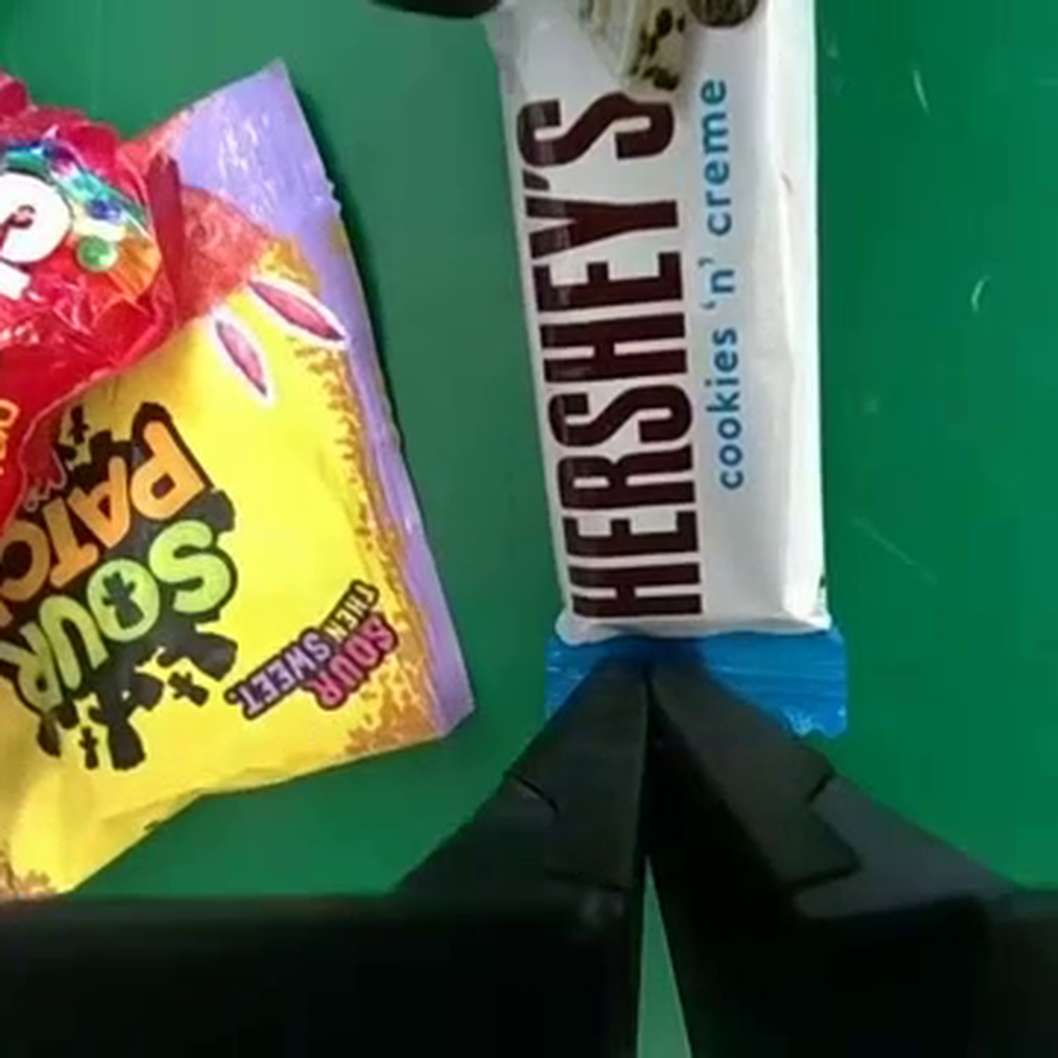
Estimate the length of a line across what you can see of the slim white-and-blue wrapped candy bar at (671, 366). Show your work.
True size ≈ 2.8 cm
Edges: (535, 373), (819, 360)
Size in pixels = √((819 - 535)² + (373 - 360)²) = 284 px
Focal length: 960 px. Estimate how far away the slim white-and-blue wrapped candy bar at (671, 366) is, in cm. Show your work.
Depth = focal length × true size / size in pixels = 960 × 2.8 / 284 = 9.5 cm
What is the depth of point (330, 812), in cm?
11.6
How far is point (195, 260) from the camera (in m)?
0.106
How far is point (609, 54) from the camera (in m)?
0.087
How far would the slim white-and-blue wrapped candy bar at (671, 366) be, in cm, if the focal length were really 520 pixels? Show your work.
Depth = focal length × true size / size in pixels = 520 × 2.8 / 284 = 5.1 cm
